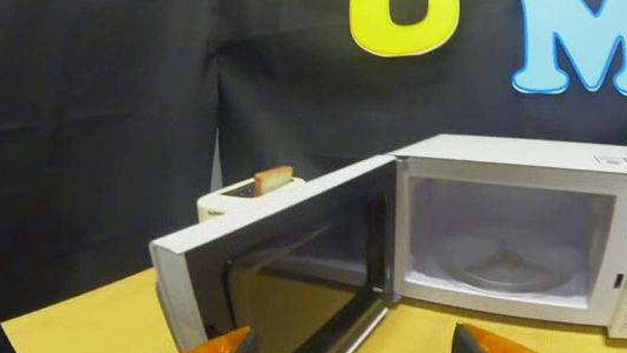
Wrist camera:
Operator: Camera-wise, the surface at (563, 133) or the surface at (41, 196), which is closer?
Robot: the surface at (563, 133)
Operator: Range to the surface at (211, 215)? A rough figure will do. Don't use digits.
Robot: fifty-seven centimetres
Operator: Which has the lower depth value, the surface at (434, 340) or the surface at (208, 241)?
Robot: the surface at (208, 241)
